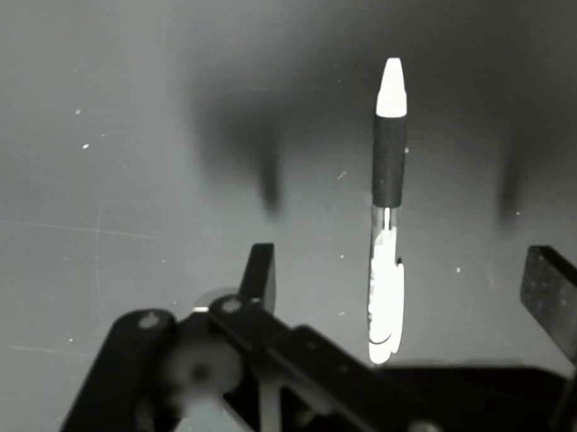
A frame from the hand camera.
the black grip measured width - 0.012 m
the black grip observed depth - 0.173 m
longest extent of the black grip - 0.036 m
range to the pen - 0.199 m
